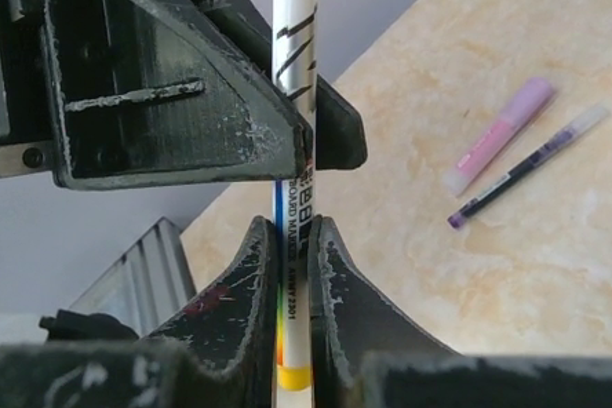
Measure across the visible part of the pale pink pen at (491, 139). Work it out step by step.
Physical size ≈ 11.4 cm
Edges: (447, 187), (546, 81)
Apparent size = sqrt((546 - 447)^2 + (187 - 81)^2) = 145 px
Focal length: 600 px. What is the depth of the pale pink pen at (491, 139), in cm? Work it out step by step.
Depth = focal length * physical size / apparent size = 600 * 11.4 / 145 = 47.2 cm
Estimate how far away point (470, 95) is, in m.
0.544
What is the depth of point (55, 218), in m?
0.721
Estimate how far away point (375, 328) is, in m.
0.081
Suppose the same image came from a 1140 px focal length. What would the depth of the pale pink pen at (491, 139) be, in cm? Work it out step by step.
Depth = focal length * physical size / apparent size = 1140 * 11.4 / 145 = 89.6 cm
